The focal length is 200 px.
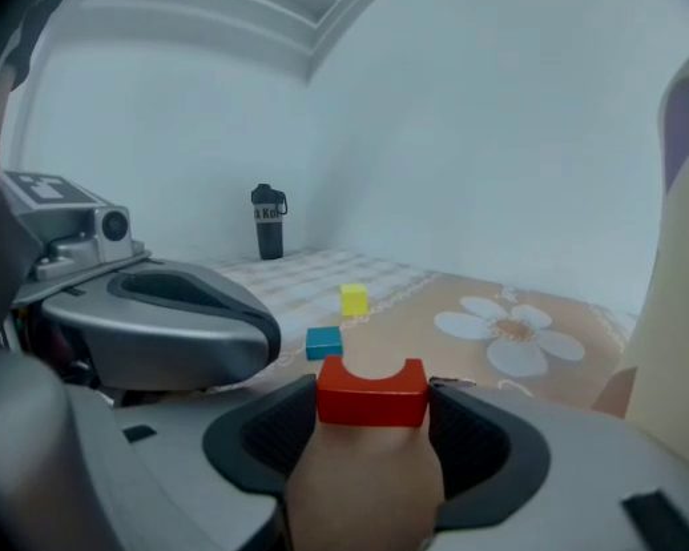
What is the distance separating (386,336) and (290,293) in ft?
0.590

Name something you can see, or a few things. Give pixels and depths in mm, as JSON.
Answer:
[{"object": "blue block", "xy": [323, 342], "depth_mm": 166}, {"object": "yellow block", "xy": [354, 297], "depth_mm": 234}, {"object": "red notched block", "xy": [371, 391], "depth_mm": 104}]

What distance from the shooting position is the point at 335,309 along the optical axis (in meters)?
0.259

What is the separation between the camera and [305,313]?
0.251 m

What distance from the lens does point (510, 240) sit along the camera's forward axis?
31.0cm

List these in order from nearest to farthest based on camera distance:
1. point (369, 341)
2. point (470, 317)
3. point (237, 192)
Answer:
point (369, 341) → point (470, 317) → point (237, 192)

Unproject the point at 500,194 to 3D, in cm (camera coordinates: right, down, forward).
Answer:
(30.1, -16.1, 30.6)

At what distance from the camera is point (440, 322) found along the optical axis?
213mm

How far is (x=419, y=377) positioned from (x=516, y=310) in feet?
0.741

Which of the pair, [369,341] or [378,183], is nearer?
[369,341]

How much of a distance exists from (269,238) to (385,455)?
1.854ft

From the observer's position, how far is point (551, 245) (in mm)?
255

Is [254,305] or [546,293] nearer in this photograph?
[254,305]

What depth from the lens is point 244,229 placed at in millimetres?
637

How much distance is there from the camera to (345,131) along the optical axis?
1.793 ft

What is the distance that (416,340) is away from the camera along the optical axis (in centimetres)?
18.5

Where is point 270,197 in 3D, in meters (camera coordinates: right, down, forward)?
(-0.208, -0.215, 0.531)

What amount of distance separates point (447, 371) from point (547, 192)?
1.255 ft
